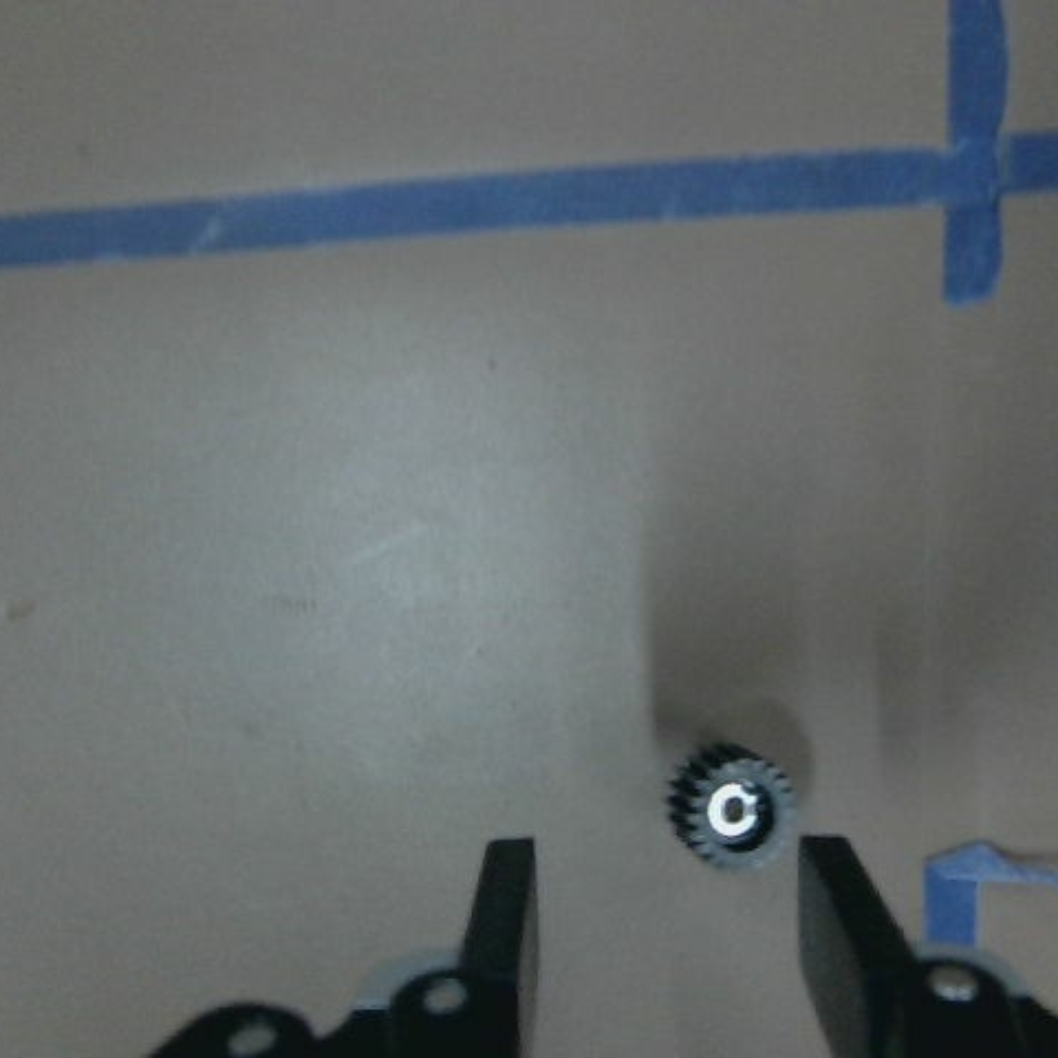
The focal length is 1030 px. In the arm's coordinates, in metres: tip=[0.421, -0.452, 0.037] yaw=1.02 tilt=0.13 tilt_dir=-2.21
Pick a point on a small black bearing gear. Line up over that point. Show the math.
Small black bearing gear: pixel (730, 799)
Going straight down, the gripper lands at: (678, 805)
Error right in the picture ≈ 0.011 m
Error up in the picture ≈ 0.002 m
Picture right, in the arm's axes = (cos(yaw), sin(yaw)) = (cos(1.02), sin(1.02)) = (0.523, 0.852)
Picture up, in the arm's axes = (-sin(yaw), cos(yaw)) = (-0.852, 0.523)
Move = error right × picture right + error up × picture up = 0.011 × (0.523, 0.852) + 0.002 × (-0.852, 0.523) = (0.004, 0.010) m
Target = tip + move = (0.421, -0.452) + (0.004, 0.010) = (0.425, -0.442) m
Length of the move = √(0.004² + 0.010²) = 0.011 m
Lined up before moving (within 0.02 m)? 0.011 < 0.02, so yes
